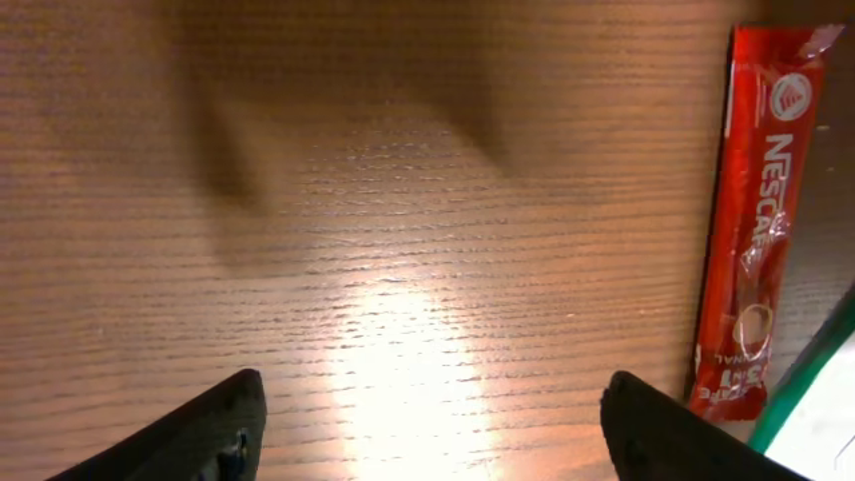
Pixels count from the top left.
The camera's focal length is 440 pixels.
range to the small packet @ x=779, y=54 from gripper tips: 16.2 centimetres.
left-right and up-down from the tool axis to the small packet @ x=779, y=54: 11.9 centimetres right and 6.5 centimetres up.
